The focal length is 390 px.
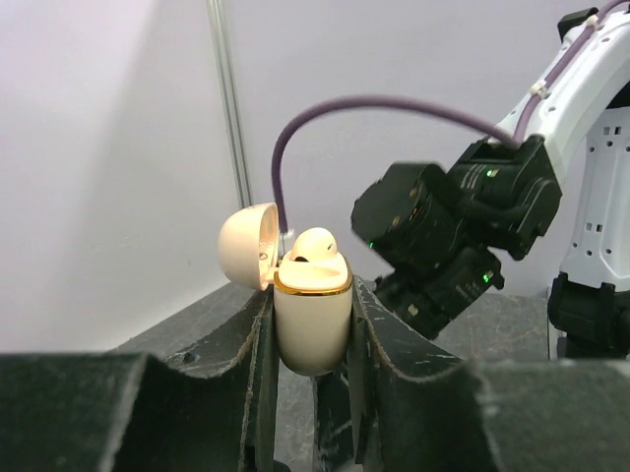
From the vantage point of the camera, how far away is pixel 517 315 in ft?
2.231

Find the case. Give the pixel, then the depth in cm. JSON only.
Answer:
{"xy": [312, 324], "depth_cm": 10.1}

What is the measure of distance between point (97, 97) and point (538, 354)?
859 mm

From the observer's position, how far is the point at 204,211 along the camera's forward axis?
3.093 ft

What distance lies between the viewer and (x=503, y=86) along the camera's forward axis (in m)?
0.696

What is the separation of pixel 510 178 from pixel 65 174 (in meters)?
0.695

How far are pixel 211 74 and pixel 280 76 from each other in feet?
0.572

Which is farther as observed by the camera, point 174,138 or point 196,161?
point 196,161

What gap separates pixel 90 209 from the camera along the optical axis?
69.9 cm

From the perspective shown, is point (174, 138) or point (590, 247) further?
point (174, 138)

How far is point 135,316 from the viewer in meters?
0.791

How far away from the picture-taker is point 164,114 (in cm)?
82.7

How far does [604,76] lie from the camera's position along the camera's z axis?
1.082 ft

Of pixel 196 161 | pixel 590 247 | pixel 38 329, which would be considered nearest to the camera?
pixel 590 247

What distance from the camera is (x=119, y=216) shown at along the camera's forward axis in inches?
29.51

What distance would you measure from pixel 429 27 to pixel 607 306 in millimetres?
575

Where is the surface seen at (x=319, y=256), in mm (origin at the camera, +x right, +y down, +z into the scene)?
(-1, 6, 122)

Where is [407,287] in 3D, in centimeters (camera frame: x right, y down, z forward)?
(6.4, 3.7, 28.8)
